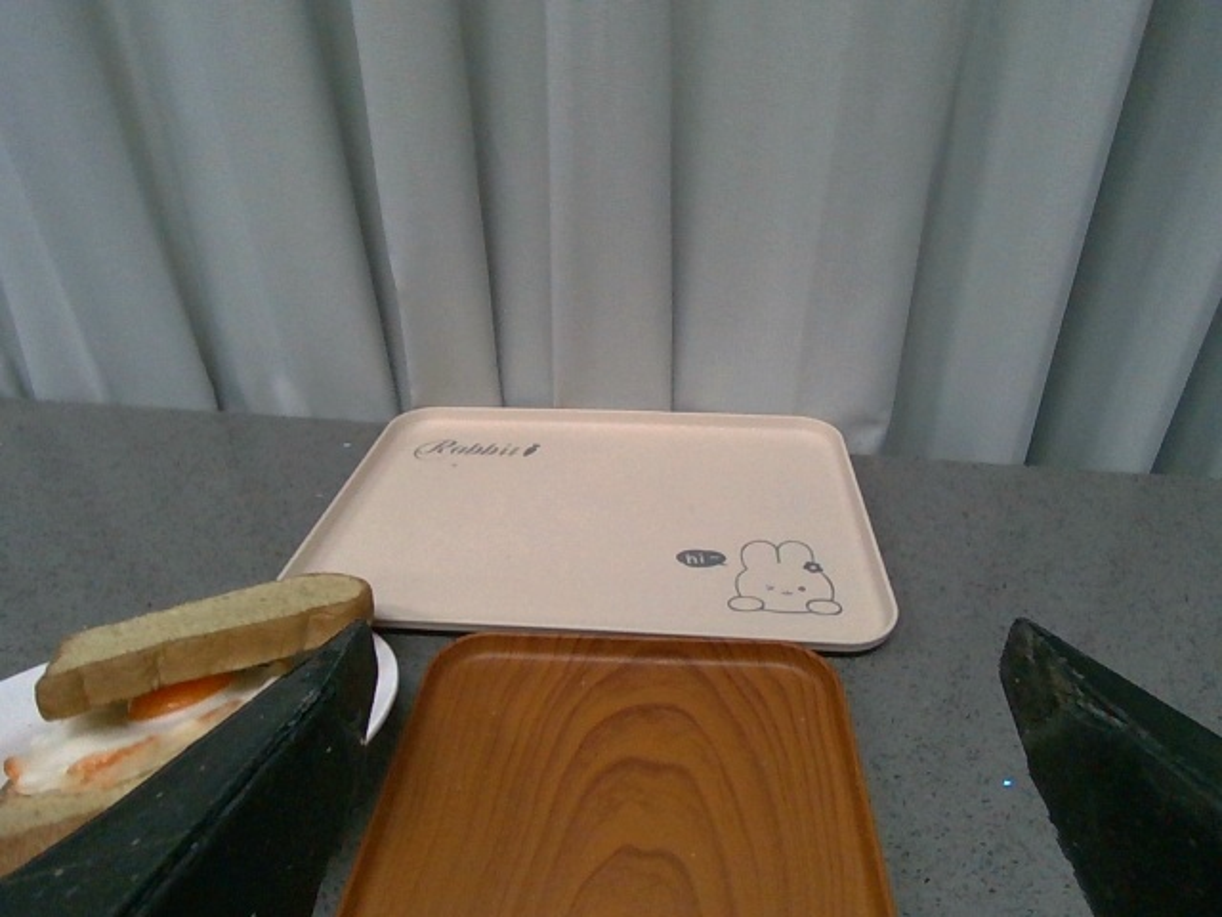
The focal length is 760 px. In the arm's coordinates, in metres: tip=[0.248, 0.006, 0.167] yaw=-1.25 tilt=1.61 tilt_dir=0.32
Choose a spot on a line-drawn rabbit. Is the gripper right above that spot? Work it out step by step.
Line-drawn rabbit: pixel (779, 577)
Spot straight below the gripper: below the picture
Offset right in the picture ≈ 0.091 m
Offset up in the picture ≈ 0.319 m
Picture right, in the arm's axes = (cos(yaw), sin(yaw)) = (cos(-1.25), sin(-1.25)) = (0.315, -0.949)
Picture up, in the arm's axes = (-sin(yaw), cos(yaw)) = (0.949, 0.315)
Move = offset right × picture right + offset up × picture up = 0.091 × (0.315, -0.949) + 0.319 × (0.949, 0.315) = (0.331, 0.014) m
Goal = tip + move = (0.248, 0.006) + (0.331, 0.014) = (0.579, 0.020) m
Distance to move = √(0.331² + 0.014²) = 0.331 m
Lined up (within 0.02 m)? 0.331 ≥ 0.02, so no
